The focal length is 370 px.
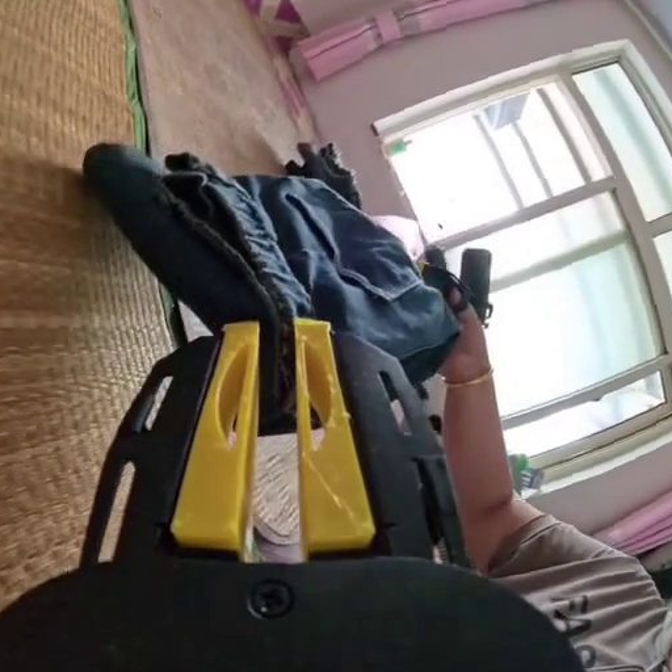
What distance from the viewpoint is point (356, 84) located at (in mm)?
1788

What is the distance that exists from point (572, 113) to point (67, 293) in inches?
97.43

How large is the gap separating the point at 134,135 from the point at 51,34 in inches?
5.33

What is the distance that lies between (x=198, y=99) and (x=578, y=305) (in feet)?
6.495

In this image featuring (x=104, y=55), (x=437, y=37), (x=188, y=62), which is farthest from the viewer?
(x=437, y=37)

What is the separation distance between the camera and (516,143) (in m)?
1.785

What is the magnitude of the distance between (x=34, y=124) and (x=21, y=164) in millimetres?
44

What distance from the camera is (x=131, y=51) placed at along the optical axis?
0.316 metres

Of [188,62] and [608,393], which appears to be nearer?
[188,62]

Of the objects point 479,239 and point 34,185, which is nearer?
point 34,185

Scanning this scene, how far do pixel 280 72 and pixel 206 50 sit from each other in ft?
3.056

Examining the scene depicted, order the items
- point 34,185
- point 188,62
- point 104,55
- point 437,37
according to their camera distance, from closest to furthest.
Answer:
point 34,185 < point 104,55 < point 188,62 < point 437,37

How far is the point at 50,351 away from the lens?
0.176m

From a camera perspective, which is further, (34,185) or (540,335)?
(540,335)

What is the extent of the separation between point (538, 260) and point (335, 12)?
1.820 metres

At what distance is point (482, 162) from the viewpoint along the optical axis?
183.9 centimetres

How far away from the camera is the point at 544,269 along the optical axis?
1787 millimetres

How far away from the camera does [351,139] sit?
183.7 cm

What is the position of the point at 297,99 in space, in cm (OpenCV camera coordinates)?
(-15.4, -110.0, 149.7)

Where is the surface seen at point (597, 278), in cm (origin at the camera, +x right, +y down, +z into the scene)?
(141.3, -27.4, 170.8)

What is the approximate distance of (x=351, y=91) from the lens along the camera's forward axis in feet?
5.903

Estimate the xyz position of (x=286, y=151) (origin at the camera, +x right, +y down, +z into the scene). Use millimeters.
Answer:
(-128, -510, 938)

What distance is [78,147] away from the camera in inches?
8.79
